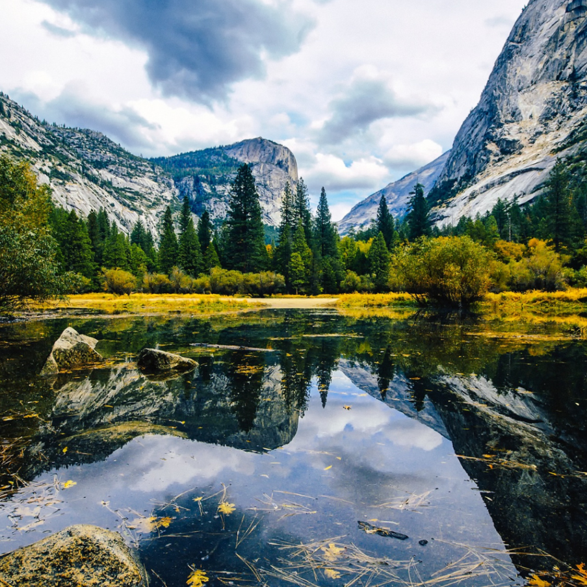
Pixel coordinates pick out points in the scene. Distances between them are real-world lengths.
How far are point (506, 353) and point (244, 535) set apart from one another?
11526 millimetres

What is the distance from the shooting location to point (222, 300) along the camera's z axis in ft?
142

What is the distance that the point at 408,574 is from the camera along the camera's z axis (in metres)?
2.75

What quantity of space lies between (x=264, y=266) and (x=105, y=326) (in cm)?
4423

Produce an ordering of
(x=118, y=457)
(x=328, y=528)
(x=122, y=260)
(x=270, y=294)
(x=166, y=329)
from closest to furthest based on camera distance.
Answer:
(x=328, y=528), (x=118, y=457), (x=166, y=329), (x=270, y=294), (x=122, y=260)

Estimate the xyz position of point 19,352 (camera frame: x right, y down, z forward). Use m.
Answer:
(-9.59, 2.08, 12.46)

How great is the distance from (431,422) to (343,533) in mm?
3500

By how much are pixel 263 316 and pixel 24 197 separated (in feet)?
51.9

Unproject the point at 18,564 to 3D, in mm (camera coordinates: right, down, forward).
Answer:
(-2028, 2002, 2618)

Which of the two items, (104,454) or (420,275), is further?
(420,275)

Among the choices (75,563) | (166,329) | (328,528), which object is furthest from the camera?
(166,329)

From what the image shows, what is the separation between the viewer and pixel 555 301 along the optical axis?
31535mm

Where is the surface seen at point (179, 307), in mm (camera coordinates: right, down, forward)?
(-11070, 1339, 34544)

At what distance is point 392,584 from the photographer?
266 cm

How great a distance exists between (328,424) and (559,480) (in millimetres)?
3239

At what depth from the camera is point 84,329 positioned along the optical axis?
18.8 metres

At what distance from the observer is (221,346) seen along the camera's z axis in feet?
45.4

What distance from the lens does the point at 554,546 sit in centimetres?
308

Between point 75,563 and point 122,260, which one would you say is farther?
point 122,260

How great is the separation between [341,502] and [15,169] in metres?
18.8

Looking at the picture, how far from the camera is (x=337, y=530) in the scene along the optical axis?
3334mm

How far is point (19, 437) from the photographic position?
5.37m

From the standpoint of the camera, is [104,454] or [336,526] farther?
[104,454]
